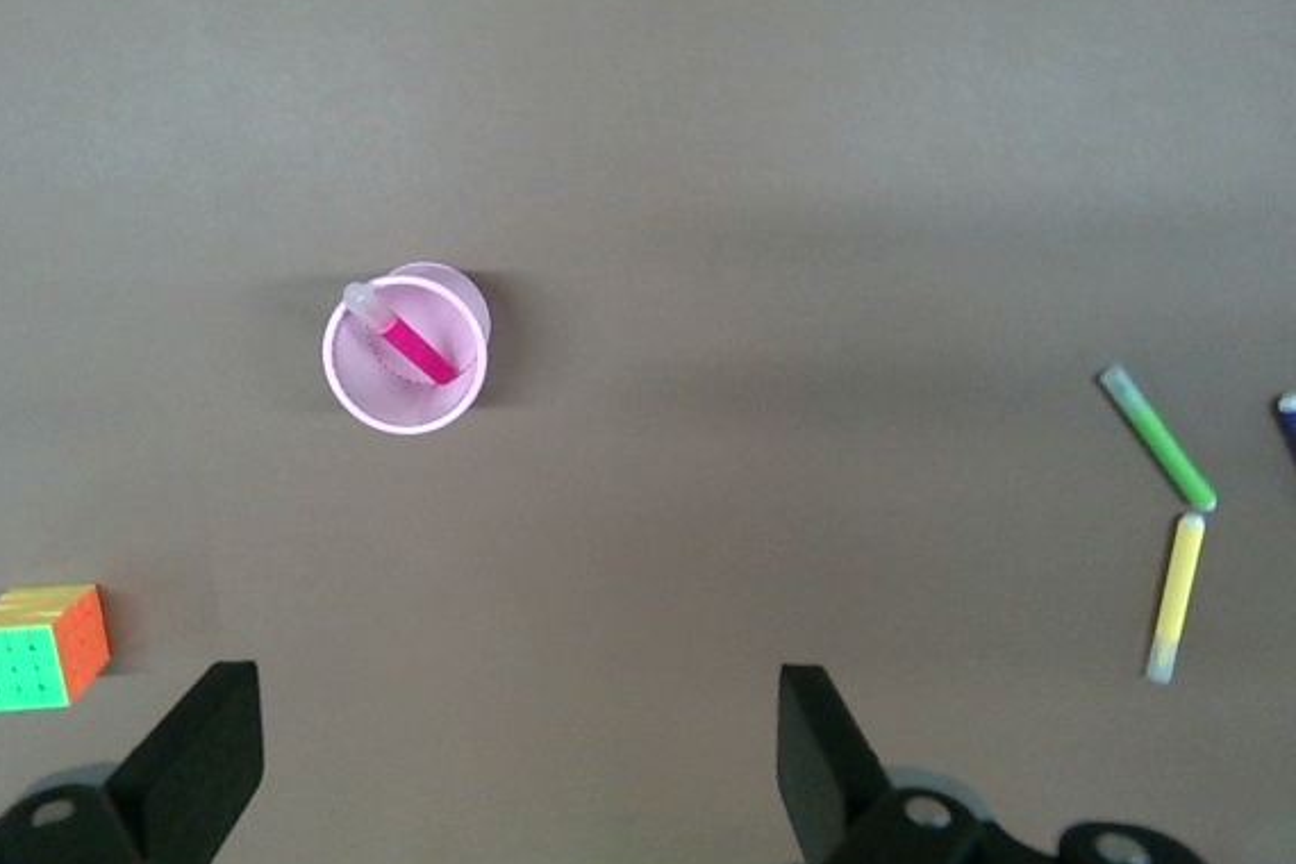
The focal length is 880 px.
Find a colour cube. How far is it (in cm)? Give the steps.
Pixel: (37, 644)
Opposite edges: (26, 587), (44, 711)
Size in the image = sqrt((44 - 26)^2 + (711 - 587)^2) = 125 px
Physical size: about 8.6 cm
Distance = focal length * physical size / size in the image = 880 * 8.6 / 125 = 60.5 cm
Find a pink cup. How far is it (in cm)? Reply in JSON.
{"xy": [369, 401], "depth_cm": 52.1}
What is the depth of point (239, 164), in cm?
55.3
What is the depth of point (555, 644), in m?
0.64
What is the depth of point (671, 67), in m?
0.55
